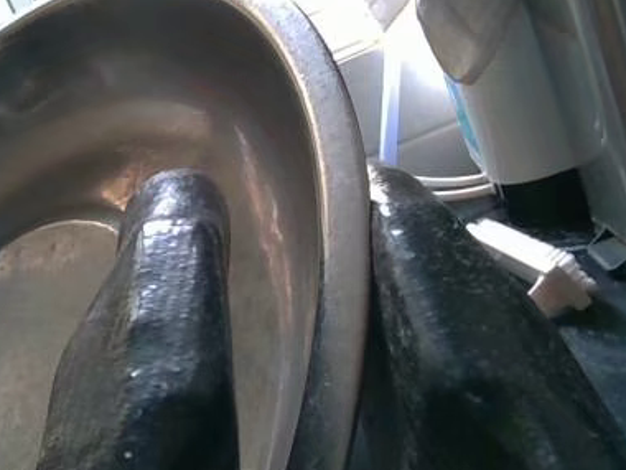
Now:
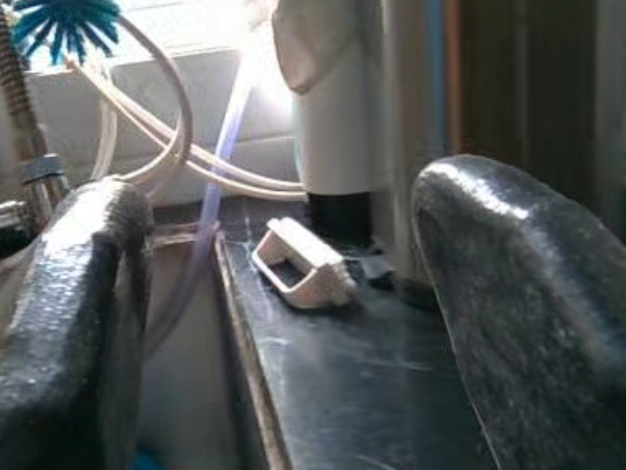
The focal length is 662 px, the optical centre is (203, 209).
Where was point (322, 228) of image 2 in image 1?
[522, 219]
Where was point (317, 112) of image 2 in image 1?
[492, 95]
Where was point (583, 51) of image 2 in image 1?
out of view
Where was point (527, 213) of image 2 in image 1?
on the gripper
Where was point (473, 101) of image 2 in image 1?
out of view
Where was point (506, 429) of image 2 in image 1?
on the gripper
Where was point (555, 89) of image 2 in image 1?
out of view
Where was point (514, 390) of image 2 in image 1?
on the gripper
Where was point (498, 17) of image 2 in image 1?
out of view
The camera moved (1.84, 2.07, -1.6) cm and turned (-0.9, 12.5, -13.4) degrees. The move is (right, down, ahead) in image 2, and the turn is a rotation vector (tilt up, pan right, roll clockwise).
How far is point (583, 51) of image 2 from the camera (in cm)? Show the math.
Same point in image 1: out of view, so can't triangulate
Estimated depth ≈ 28.4 cm
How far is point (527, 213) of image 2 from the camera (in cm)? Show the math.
Same point in image 1: it moves with the camera, so can't triangulate
Estimated depth ≈ 7.2 cm
